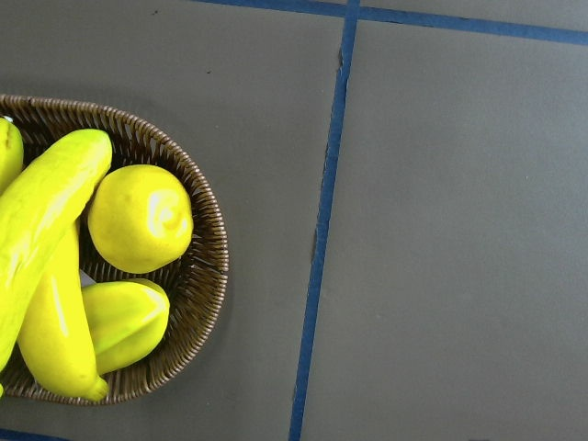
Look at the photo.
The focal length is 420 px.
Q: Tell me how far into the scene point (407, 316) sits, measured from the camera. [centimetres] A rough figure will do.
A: 36 cm
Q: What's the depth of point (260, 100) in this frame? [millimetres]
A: 349 mm
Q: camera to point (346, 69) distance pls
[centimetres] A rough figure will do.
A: 34 cm
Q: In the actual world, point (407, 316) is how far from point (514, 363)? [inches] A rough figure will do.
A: 4 in
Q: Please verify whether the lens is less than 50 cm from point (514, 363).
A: yes
